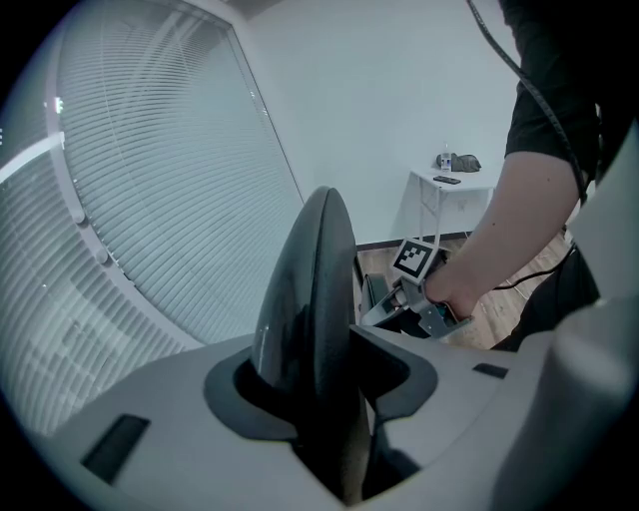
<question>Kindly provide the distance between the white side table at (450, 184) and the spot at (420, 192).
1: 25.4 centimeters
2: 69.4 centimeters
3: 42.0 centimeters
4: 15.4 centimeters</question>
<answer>3</answer>
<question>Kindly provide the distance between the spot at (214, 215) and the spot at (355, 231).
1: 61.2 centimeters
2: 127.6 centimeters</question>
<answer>2</answer>
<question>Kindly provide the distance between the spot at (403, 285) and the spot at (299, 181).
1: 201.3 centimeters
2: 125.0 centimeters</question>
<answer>2</answer>
